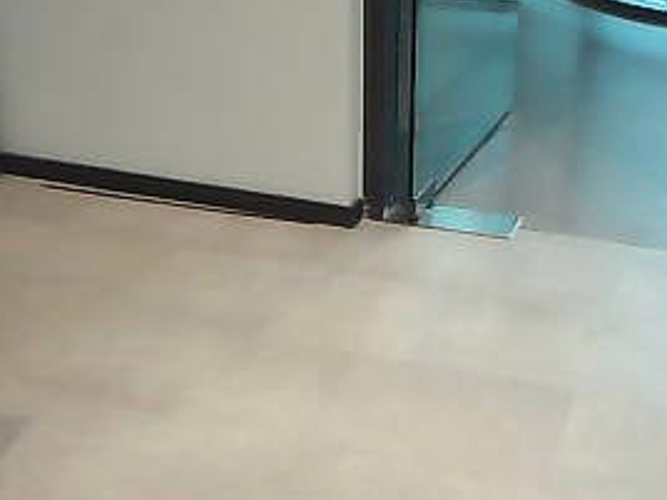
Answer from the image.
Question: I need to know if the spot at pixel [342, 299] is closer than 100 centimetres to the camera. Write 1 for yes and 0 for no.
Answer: 0

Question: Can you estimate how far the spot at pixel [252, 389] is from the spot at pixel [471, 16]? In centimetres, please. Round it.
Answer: It comes to 136 centimetres.

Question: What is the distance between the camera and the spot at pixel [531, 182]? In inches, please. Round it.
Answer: That's 114 inches.

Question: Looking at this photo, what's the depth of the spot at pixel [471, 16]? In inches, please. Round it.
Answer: Maybe 114 inches.

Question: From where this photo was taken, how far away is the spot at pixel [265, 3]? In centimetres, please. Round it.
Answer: It's about 250 centimetres away.

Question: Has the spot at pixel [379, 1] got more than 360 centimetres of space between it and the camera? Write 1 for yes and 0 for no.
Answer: 0

